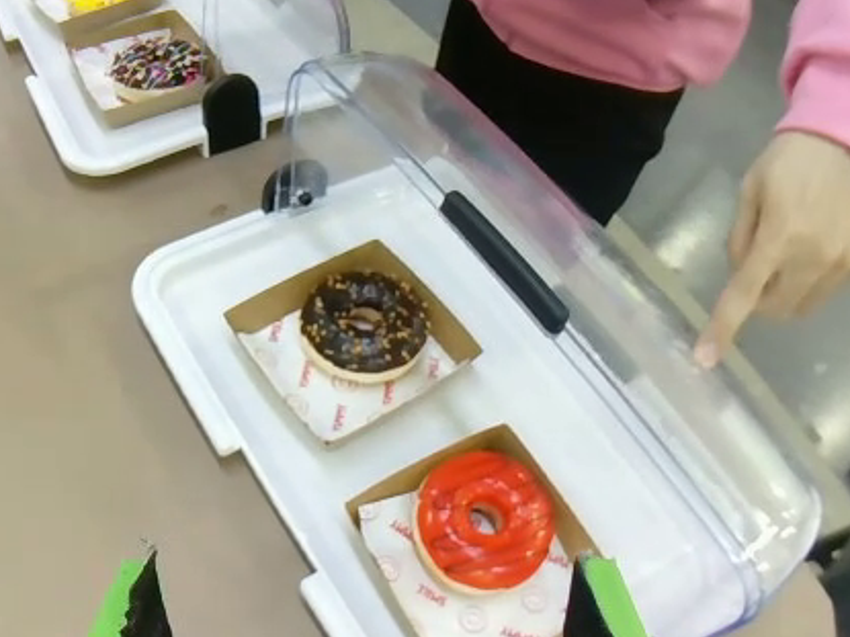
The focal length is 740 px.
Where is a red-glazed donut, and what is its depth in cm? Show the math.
Position in the image: (480, 482)
Opposite edges: (416, 521), (554, 521)
Size in the image = 554 - 416 = 138 px
Physical size ≈ 8.9 cm
Distance = focal length · physical size / size in the image = 740 · 8.9 / 138 = 47.7 cm
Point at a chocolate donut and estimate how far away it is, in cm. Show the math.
Position in the image: (361, 318)
Opposite edges: (302, 327), (429, 327)
Size in the image = 429 - 302 = 127 px
Physical size ≈ 9.2 cm
Distance = focal length · physical size / size in the image = 740 · 9.2 / 127 = 53.6 cm
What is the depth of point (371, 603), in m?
0.450
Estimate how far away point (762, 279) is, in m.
0.339
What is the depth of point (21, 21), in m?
0.743
